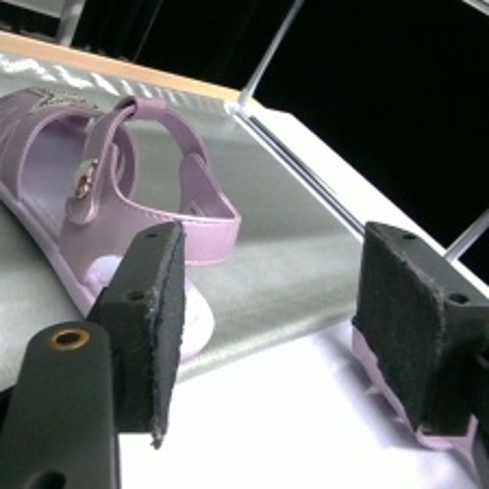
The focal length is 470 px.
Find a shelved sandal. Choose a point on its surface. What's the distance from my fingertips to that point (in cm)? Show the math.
Where the fingertips would meet: at (272, 259), depth ~ 11.4 cm
Shelved sandal: at (57, 159), depth ~ 24.1 cm
Forward = object depth - fingertip depth = 24.1 - 11.4 = 12.7 cm
Right of the fingertips ~ -9.9 cm
Down from the fingertips ~ -4.3 cm
Straight-line distance = sqrt(forward**2 + right**2 + down**2) = sqrt(12.7**2 + (-9.9)**2 + (-4.3)**2) = 16.7 cm
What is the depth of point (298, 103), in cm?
144.7
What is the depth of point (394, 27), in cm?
121.1
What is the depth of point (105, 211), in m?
0.16
